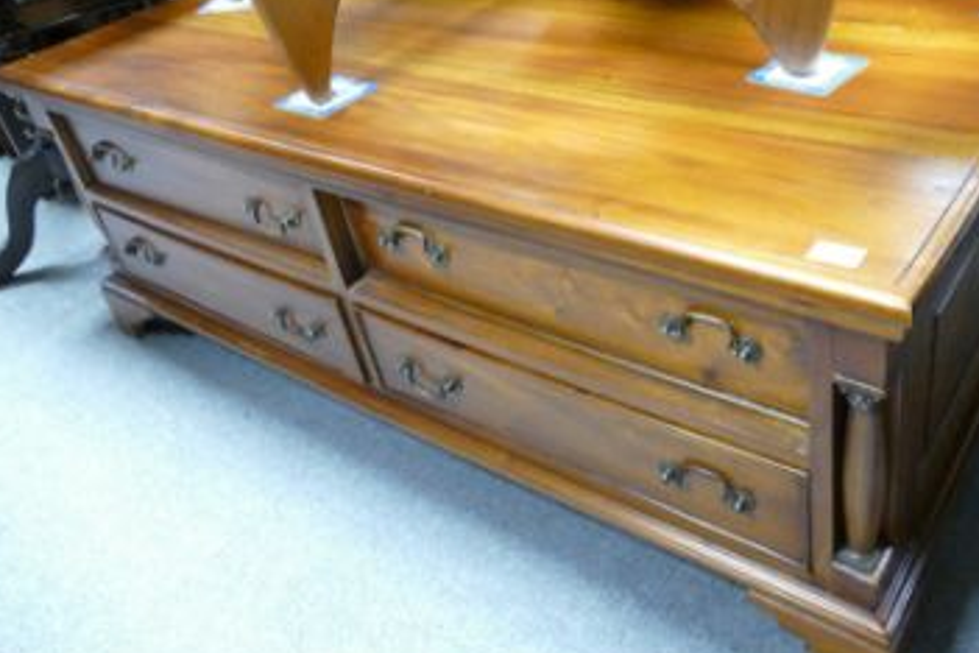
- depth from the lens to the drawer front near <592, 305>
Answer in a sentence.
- From the lens, the drawer front near <592, 305> is about 104.7 cm away.
